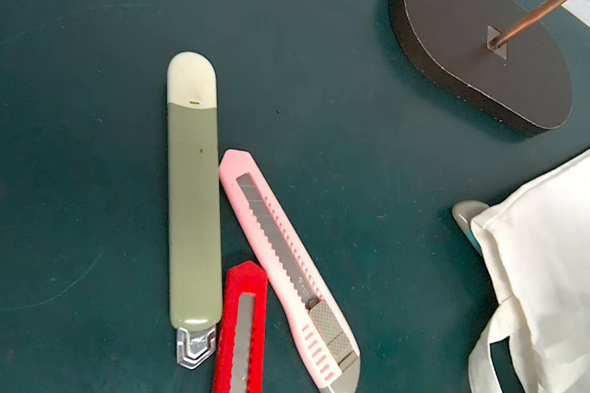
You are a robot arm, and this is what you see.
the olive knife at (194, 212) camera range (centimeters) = 21.3
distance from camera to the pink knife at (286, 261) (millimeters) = 234
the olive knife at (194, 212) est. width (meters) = 0.027
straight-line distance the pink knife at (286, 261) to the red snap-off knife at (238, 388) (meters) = 0.070
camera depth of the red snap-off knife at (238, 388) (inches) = 8.1
